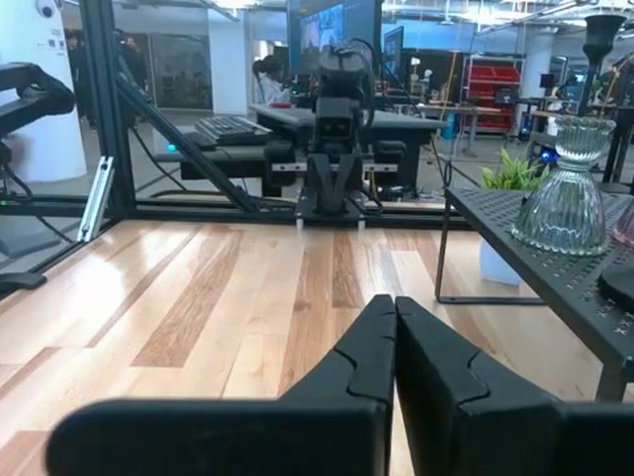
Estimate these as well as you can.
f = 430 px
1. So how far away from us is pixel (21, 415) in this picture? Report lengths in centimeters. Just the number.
32.9
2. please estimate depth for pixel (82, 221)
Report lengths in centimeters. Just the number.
67.4
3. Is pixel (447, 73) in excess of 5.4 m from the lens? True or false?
false
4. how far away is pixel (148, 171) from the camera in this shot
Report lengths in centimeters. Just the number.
81.0
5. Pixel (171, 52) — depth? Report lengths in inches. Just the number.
157.8
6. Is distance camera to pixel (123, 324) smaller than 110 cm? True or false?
true
